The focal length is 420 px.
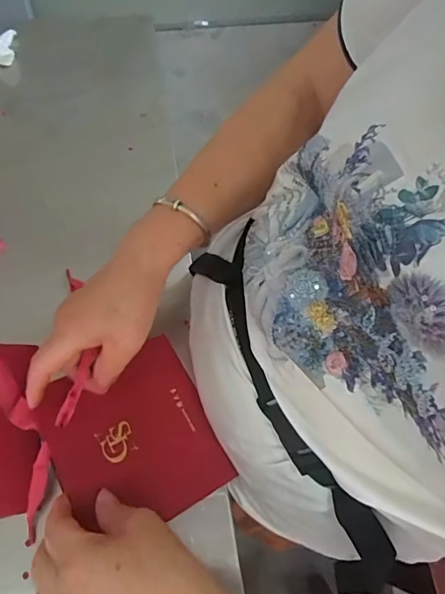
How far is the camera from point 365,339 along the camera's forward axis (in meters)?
0.238

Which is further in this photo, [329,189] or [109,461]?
[109,461]

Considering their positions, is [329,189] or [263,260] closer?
[329,189]

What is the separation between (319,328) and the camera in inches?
10.12

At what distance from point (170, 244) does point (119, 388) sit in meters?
0.144

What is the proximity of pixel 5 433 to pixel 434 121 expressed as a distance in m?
0.369

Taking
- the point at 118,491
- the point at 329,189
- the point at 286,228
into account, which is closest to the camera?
the point at 329,189

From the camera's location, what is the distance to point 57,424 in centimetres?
33.2

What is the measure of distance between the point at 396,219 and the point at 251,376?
16.5cm

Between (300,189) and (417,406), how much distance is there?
162mm

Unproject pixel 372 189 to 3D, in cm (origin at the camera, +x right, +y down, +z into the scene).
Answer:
(6.7, -5.2, 20.2)

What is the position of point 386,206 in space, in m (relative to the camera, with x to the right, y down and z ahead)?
(0.071, -0.043, 0.198)

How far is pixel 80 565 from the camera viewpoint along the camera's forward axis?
253 mm

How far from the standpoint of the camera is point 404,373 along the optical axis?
20.9 cm

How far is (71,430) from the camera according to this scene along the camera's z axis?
13.24 inches

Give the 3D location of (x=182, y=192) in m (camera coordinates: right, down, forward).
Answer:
(-0.033, -0.085, 0.321)

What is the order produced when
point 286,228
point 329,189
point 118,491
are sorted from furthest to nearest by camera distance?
point 118,491
point 286,228
point 329,189

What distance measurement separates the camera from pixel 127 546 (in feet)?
0.865

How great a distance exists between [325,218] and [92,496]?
0.868 feet

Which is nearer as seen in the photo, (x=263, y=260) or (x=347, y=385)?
(x=347, y=385)

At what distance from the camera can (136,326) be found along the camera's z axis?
1.025ft

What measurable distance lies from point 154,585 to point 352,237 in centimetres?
22.0

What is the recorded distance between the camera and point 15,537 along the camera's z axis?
0.333 m
